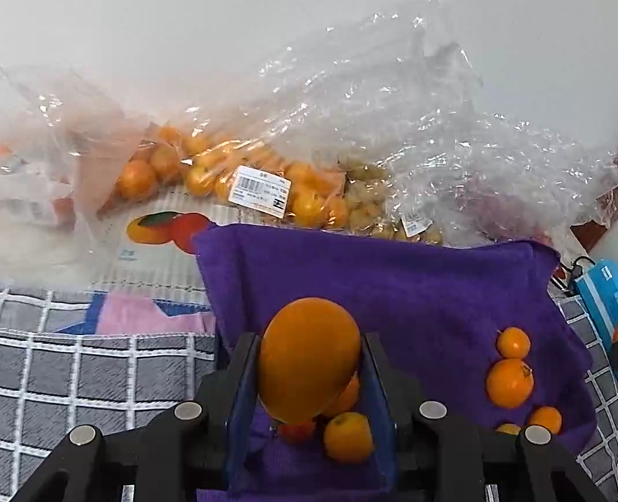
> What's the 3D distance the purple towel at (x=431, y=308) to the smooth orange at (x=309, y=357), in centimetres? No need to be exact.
24 centimetres
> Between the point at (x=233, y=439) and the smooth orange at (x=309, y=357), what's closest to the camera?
The point at (x=233, y=439)
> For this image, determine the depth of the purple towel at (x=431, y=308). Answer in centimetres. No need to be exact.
31 centimetres
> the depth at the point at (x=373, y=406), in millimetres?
90 millimetres
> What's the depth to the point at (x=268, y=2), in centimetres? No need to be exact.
28 centimetres
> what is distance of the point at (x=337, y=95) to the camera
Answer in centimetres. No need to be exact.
31 centimetres
